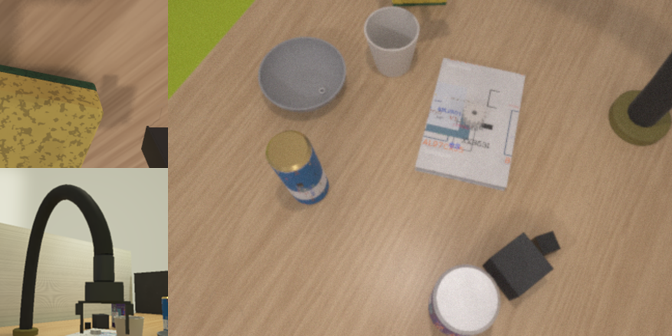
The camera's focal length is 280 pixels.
**I want to know how far the point at (94,53) is from the camera.**
about 14.9 cm

**How far does the point at (94,126) lie from the point of view of this shot?**
about 14.3 cm

**Is it the case that the point at (167,100) lies farther from the camera than the point at (77,103)? (yes/no)**
yes

